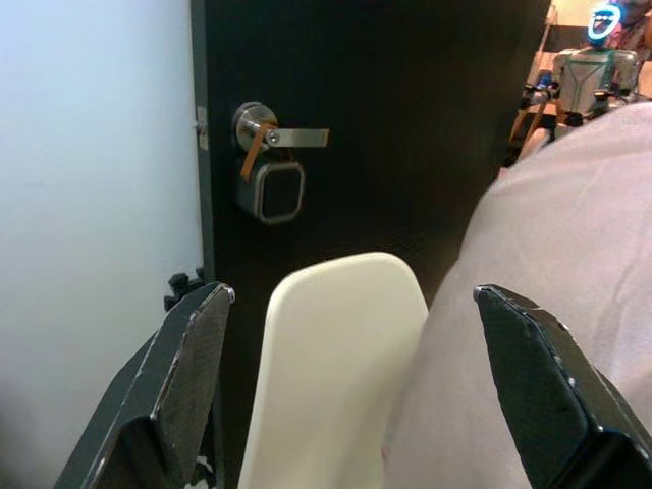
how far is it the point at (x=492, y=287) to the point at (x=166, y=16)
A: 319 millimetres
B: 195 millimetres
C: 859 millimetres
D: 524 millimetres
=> D: 524 millimetres
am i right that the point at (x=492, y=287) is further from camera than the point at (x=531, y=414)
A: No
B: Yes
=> B: Yes
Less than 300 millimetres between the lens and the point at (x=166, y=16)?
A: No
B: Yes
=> A: No
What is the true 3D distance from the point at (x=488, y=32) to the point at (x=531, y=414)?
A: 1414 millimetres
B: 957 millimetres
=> B: 957 millimetres
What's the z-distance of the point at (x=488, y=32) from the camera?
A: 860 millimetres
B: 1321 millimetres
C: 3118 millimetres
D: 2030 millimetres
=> A: 860 millimetres
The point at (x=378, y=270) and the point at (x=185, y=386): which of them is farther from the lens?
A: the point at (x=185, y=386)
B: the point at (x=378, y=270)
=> B: the point at (x=378, y=270)
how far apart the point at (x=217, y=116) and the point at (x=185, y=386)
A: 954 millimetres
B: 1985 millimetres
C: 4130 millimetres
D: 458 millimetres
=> D: 458 millimetres
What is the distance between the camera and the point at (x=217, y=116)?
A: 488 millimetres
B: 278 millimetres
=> A: 488 millimetres
